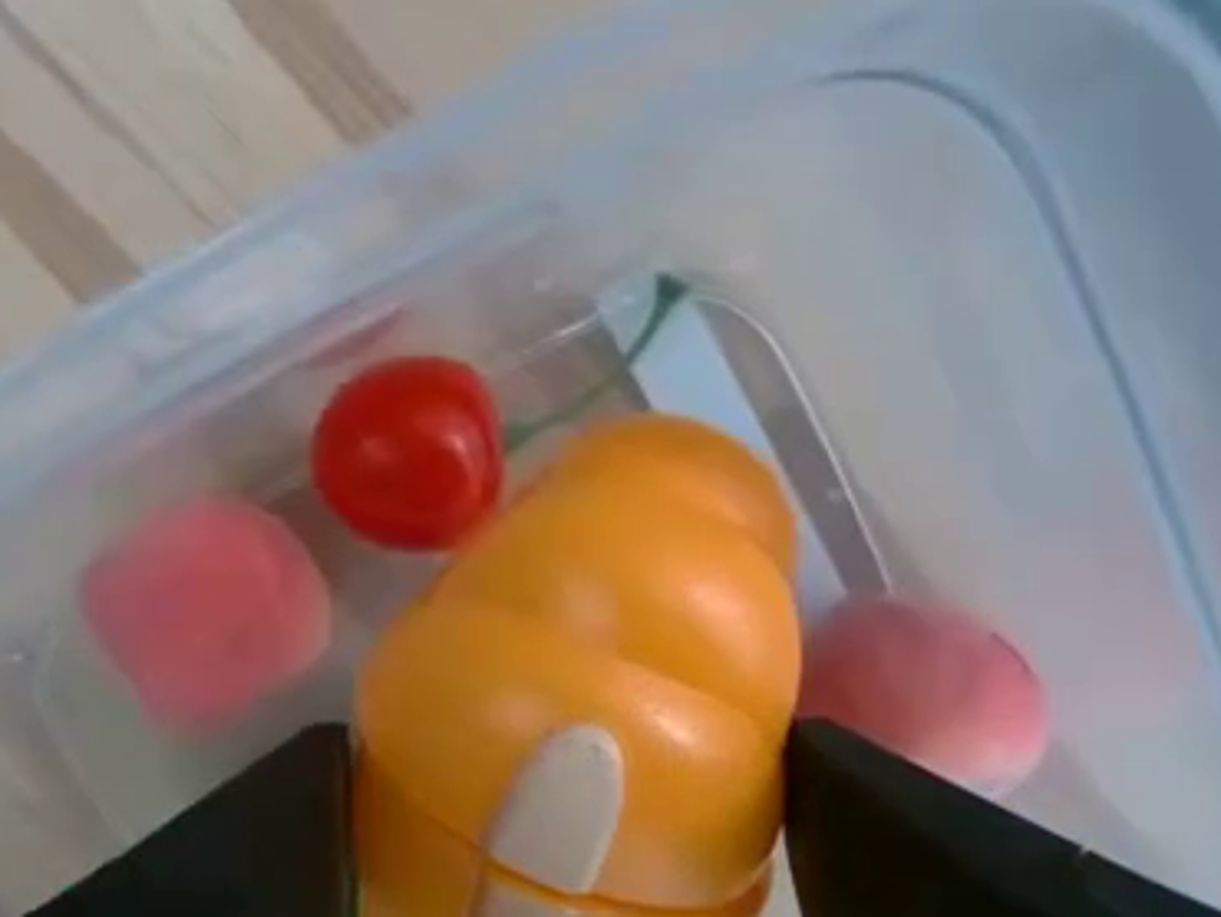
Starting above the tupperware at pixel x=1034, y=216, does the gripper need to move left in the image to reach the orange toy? yes
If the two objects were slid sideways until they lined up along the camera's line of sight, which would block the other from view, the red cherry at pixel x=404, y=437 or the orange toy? the orange toy
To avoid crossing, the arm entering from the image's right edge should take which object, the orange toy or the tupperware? the tupperware
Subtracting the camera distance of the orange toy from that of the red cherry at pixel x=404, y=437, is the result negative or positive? positive
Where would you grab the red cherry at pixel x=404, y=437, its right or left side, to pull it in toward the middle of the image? right
